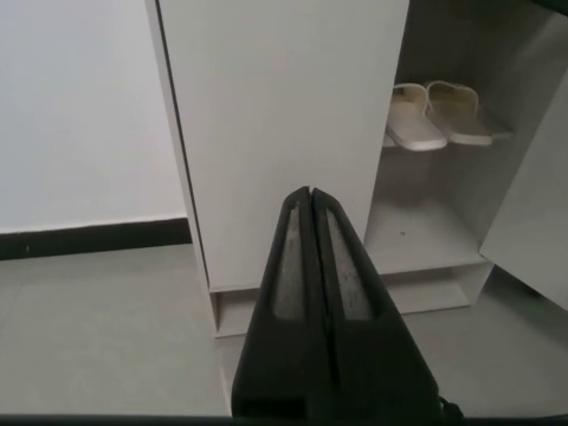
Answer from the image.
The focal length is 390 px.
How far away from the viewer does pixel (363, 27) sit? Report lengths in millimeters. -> 387 mm
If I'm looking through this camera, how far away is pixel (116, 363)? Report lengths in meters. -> 0.677 m
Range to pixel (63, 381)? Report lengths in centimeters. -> 65.2 cm
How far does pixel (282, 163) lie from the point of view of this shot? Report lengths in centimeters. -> 47.1 cm
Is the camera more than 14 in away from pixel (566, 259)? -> yes
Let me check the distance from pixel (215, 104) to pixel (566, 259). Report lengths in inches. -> 20.9 in
